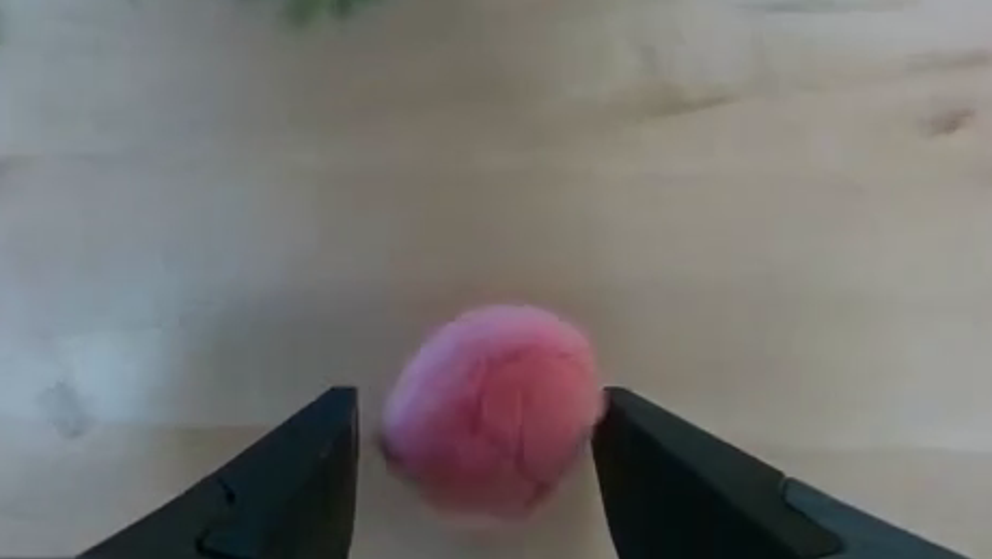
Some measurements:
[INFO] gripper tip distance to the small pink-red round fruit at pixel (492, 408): 0.007 m
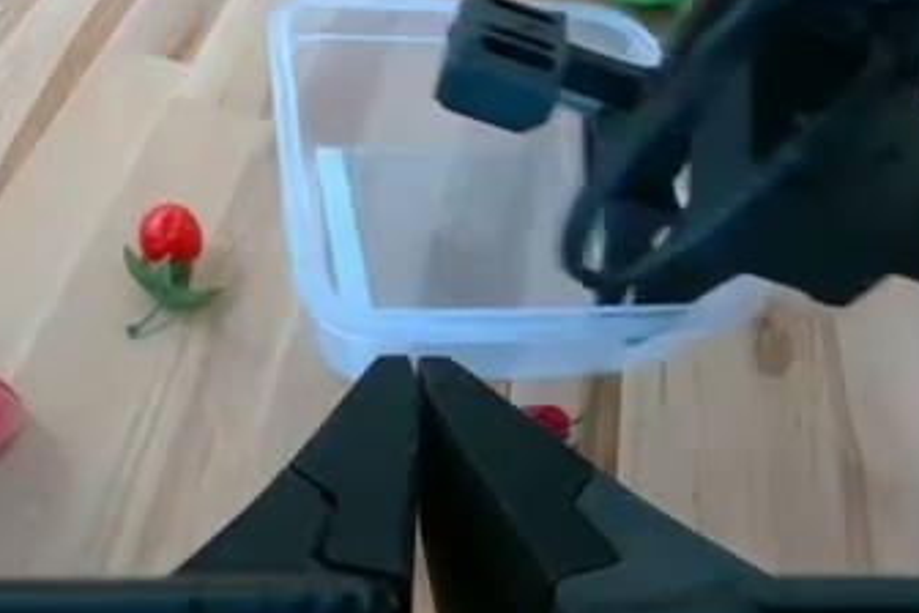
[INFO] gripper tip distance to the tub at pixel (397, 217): 0.258 m
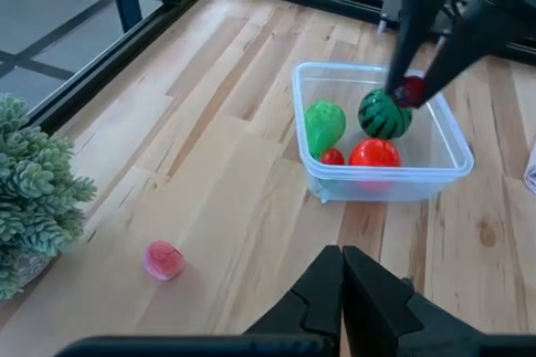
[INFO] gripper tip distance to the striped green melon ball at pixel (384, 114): 0.311 m
